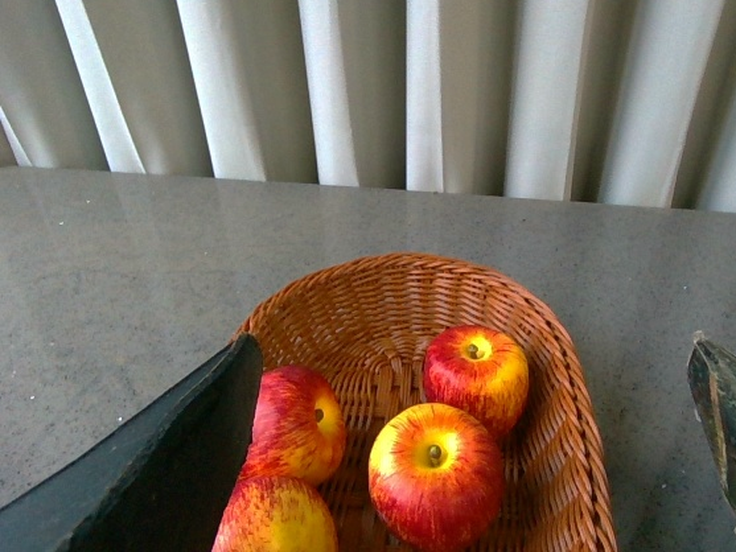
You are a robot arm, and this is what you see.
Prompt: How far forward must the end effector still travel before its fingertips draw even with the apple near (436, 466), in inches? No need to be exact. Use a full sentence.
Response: Along the gripper's pointing direction, the apple near (436, 466) lies ahead of the fingertips by 4 inches.

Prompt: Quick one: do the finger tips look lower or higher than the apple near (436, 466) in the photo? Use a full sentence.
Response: In the photo, the finger tips appear higher than the apple near (436, 466).

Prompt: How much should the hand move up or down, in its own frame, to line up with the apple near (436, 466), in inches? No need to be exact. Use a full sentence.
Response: The up/down offset of the apple near (436, 466) from the tool axis, in the end effector's frame, is 7 inches down.

